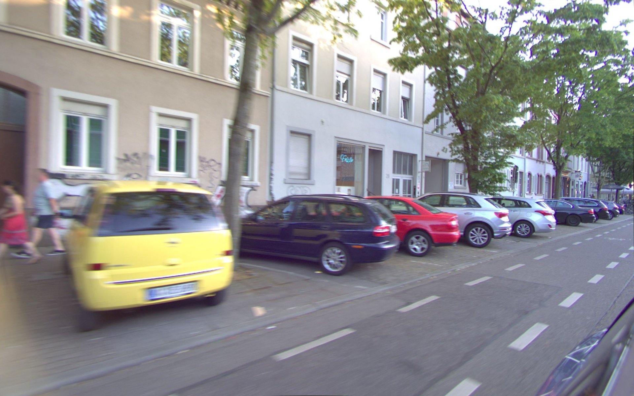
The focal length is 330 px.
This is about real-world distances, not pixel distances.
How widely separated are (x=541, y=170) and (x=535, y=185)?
232 cm

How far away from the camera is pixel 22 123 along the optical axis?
25.0 feet

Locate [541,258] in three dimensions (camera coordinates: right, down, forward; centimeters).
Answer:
(562, 153, 806)

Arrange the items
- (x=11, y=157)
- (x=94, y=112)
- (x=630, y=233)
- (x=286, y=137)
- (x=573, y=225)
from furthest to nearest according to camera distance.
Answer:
(x=573, y=225), (x=630, y=233), (x=286, y=137), (x=94, y=112), (x=11, y=157)

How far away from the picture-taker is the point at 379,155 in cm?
1624

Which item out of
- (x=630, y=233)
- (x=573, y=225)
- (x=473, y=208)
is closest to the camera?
(x=473, y=208)

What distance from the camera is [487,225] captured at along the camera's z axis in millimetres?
9723

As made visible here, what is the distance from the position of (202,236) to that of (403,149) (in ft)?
48.2

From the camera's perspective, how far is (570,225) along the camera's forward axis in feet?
55.1

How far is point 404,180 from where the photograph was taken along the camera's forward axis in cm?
1782

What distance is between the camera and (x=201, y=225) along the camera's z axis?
13.2 ft

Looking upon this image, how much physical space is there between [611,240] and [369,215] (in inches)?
428

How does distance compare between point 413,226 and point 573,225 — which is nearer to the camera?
point 413,226

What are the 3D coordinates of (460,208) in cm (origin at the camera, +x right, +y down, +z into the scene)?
(454, 41, 1008)

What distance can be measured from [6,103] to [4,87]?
1862 mm

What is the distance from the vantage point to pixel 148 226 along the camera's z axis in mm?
3496

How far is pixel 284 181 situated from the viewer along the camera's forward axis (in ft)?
40.1

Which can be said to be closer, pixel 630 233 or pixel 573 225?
pixel 630 233

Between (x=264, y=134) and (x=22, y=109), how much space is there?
21.0ft

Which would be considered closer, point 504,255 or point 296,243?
point 296,243

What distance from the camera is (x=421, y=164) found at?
1805 centimetres

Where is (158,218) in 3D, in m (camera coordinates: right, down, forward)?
(-1.85, 0.28, 3.91)

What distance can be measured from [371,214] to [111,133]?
23.3 feet
